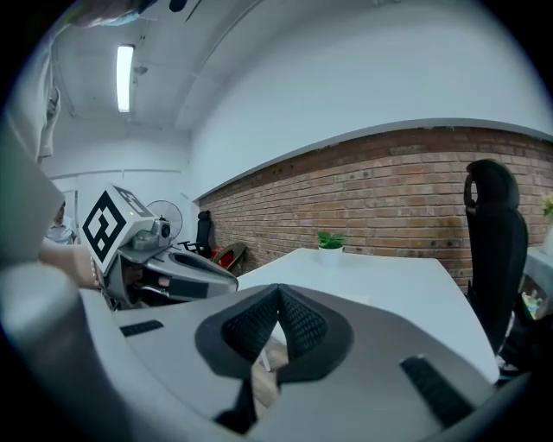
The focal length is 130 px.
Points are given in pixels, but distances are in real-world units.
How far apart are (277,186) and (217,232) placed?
5.028 ft

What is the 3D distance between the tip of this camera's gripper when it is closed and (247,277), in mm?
490

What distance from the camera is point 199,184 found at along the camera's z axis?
220.6cm

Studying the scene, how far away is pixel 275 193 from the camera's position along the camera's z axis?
3.915 ft

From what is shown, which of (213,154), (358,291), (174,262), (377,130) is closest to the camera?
(174,262)

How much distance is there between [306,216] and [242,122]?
1222 mm

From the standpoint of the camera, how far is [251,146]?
1.15 metres

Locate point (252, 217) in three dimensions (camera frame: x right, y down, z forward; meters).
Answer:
(-0.284, -0.017, 1.445)

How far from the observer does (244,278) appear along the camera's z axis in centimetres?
53.0

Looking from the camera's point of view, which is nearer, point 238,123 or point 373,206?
point 373,206

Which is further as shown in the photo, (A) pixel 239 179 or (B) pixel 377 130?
(A) pixel 239 179

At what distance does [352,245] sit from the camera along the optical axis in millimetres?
787

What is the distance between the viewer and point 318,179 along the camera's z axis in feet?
2.98

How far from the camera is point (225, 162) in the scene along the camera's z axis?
149.5 cm

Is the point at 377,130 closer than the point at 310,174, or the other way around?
the point at 377,130

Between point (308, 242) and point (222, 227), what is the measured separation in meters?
1.49

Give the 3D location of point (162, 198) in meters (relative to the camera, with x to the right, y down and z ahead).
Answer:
(-2.506, -0.444, 2.258)

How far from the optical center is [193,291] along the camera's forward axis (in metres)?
0.11

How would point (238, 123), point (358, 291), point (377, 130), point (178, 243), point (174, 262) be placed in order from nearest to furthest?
1. point (174, 262)
2. point (358, 291)
3. point (377, 130)
4. point (238, 123)
5. point (178, 243)

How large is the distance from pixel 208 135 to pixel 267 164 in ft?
5.30

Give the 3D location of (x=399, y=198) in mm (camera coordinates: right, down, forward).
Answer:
(690, -117, 580)

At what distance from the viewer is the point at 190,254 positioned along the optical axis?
17.3 cm

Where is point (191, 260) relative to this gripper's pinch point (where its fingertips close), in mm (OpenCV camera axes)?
(-121, 7, 62)

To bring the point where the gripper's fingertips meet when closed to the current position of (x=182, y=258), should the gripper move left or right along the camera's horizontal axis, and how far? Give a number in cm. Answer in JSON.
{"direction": "left", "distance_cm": 13.1}

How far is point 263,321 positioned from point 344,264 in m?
0.60

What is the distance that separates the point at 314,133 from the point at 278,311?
937mm

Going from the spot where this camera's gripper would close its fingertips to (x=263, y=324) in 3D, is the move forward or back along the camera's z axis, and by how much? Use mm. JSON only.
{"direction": "back", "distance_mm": 29}
